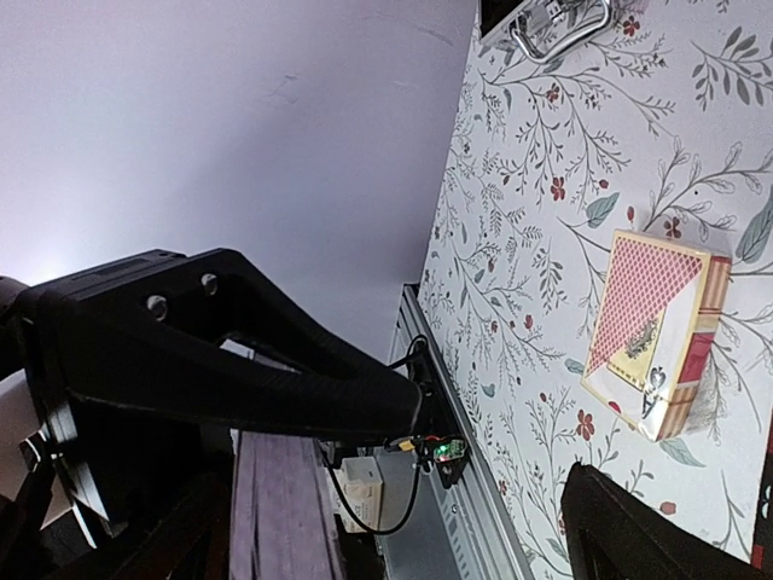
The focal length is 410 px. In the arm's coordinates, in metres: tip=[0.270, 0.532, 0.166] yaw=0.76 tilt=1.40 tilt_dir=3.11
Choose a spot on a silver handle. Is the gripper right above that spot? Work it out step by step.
Silver handle: at (597, 24)
Where the gripper would land: (394, 498)
Error right in the picture: about 0.002 m
Error up in the picture: about 0.237 m
Picture right, in the arm's axes = (cos(yaw), sin(yaw)) = (cos(0.76), sin(0.76)) = (0.725, 0.689)
Picture up, in the arm's axes = (-sin(yaw), cos(yaw)) = (-0.689, 0.725)
Move = error right * picture right + error up * picture up = 0.002 * (0.725, 0.689) + 0.237 * (-0.689, 0.725) = (-0.162, 0.173) m
New position = tip + move = (0.270, 0.532) + (-0.162, 0.173) = (0.108, 0.705) m
Length of the move = sqrt((-0.162)^2 + 0.173^2) = 0.237 m
Lined up (within 0.02 m)? 0.237 >= 0.02, so no
